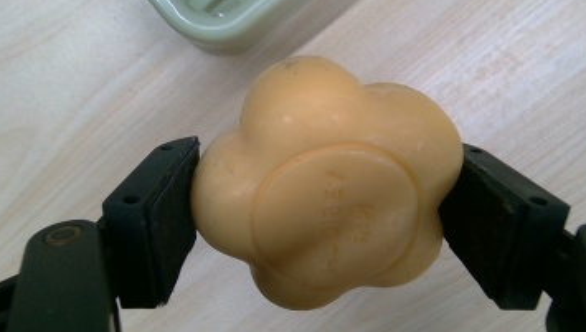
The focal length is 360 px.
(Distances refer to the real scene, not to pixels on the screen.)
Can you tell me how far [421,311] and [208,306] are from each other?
0.352 feet

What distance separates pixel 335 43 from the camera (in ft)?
0.50

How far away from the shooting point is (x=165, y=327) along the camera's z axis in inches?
7.08

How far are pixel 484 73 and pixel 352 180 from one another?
11.6cm

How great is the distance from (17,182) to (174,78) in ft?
0.28

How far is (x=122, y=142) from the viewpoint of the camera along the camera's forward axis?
158 millimetres

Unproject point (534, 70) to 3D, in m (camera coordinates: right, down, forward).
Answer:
(0.106, -0.042, 0.156)

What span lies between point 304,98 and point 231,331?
0.487 feet

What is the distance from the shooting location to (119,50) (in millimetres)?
149

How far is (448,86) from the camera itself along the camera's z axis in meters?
0.16

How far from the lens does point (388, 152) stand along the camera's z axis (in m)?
0.08

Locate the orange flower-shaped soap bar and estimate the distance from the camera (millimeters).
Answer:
(326,180), 75 millimeters

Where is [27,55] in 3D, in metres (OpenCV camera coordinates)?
(-0.111, -0.046, 0.148)

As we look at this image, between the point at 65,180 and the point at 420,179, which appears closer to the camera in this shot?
the point at 420,179

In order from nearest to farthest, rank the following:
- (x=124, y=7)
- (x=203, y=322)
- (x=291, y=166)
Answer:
(x=291, y=166), (x=124, y=7), (x=203, y=322)

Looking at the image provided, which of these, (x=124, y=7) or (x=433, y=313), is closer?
(x=124, y=7)

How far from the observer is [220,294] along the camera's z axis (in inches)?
6.94

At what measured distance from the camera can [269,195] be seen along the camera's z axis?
0.08 m
